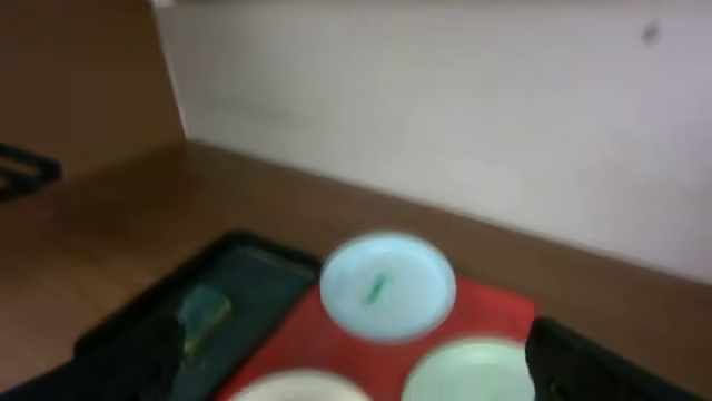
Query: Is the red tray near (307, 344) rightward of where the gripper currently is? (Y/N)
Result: N
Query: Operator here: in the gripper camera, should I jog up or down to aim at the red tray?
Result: down
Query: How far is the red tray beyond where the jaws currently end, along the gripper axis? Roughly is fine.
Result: 258 mm
